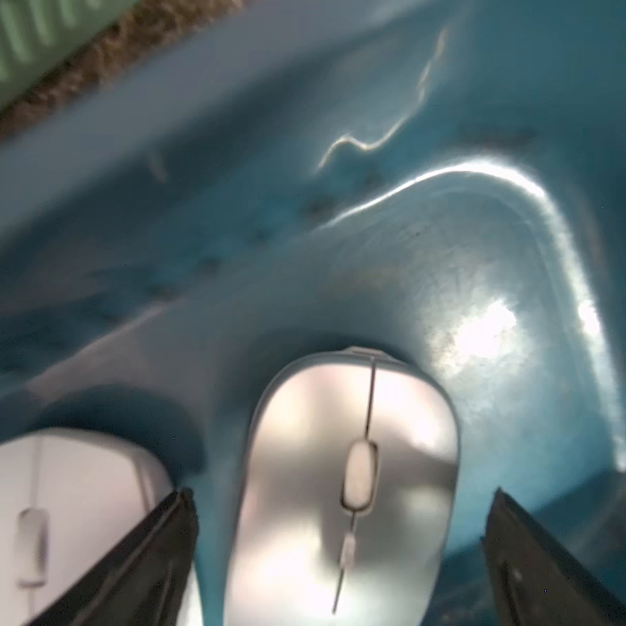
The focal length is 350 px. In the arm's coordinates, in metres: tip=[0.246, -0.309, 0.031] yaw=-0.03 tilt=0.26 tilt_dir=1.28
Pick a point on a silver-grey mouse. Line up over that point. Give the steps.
Silver-grey mouse: pixel (353, 448)
Spot straight below the gripper: (337, 510)
Offset right in the picture ~ 0.003 m
Offset up in the picture ~ 0.019 m
Picture right, in the arm's axes = (cos(yaw), sin(yaw)) = (cos(-0.03), sin(-0.03)) = (1.000, -0.030)
Picture up, in the arm's axes = (-sin(yaw), cos(yaw)) = (0.030, 1.000)
Move = offset right * picture right + offset up * picture up = 0.003 * (1.000, -0.030) + 0.019 * (0.030, 1.000) = (0.004, 0.019) m
New position = tip + move = (0.246, -0.309) + (0.004, 0.019) = (0.250, -0.290) m
Length of the move = sqrt(0.004**2 + 0.019**2) = 0.019 m
Lined up before the move (within 0.02 m)? 0.019 < 0.02, so yes
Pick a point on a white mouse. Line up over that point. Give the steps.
White mouse: pixel (47, 498)
Spot straight below the gripper: (337, 510)
Offset right in the picture ~ -0.075 m
Offset up in the picture ~ 0.006 m
Picture right, in the arm's axes = (cos(yaw), sin(yaw)) = (cos(-0.03), sin(-0.03)) = (1.000, -0.030)
Picture up, in the arm's axes = (-sin(yaw), cos(yaw)) = (0.030, 1.000)
Move = offset right * picture right + offset up * picture up = -0.075 * (1.000, -0.030) + 0.006 * (0.030, 1.000) = (-0.075, 0.008) m
New position = tip + move = (0.246, -0.309) + (-0.075, 0.008) = (0.171, -0.301) m
Length of the move = sqrt((-0.075)**2 + 0.008**2) = 0.075 m
Lined up before the move (within 0.02 m)? 0.075 >= 0.02, so no
